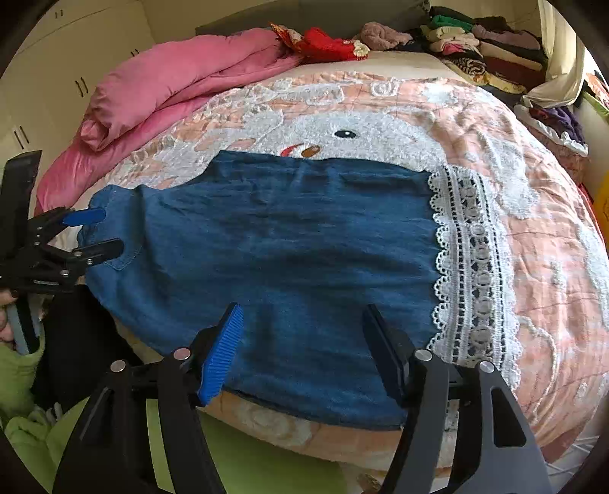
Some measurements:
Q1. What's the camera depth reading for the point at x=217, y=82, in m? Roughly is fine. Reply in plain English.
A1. Maybe 0.61 meters.

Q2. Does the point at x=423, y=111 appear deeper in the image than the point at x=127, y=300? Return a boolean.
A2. true

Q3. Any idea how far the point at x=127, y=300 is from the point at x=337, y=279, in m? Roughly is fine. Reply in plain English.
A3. Roughly 0.21 meters in a straight line.

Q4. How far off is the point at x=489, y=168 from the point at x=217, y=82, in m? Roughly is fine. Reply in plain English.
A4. 0.81 meters or so.

